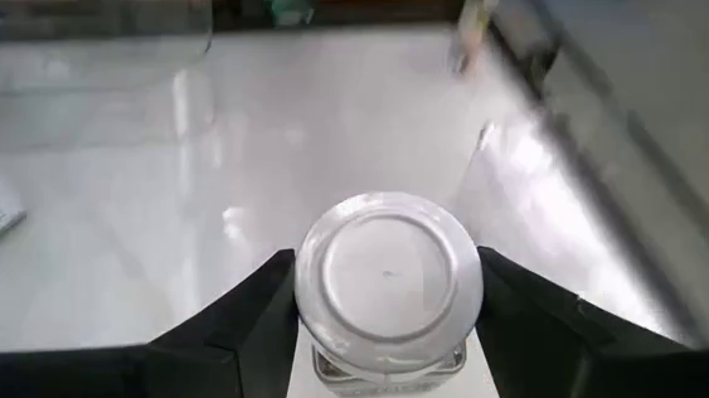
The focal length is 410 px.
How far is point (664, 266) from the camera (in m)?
0.429
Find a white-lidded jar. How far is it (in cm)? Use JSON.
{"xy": [388, 270], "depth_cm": 9.0}
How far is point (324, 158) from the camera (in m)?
0.475
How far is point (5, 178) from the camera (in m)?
0.406
